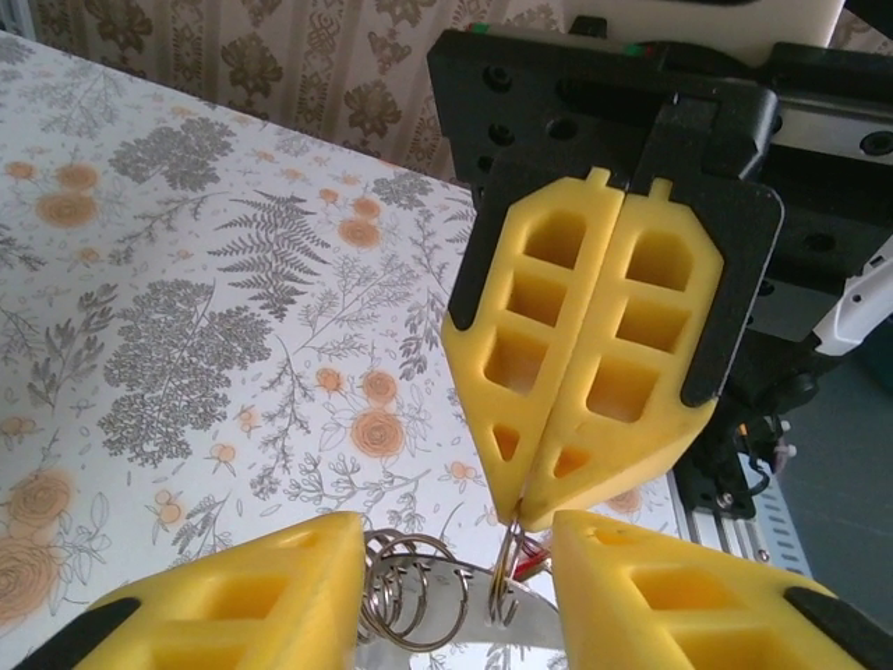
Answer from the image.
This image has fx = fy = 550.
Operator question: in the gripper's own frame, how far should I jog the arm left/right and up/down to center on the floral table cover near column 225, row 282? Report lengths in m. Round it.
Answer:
0.19 to the left; 0.08 down
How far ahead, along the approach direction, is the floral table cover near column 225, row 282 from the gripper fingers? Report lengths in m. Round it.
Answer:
0.34
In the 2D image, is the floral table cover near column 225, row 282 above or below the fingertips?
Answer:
above
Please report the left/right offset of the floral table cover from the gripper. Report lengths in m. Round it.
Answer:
0.19 to the left
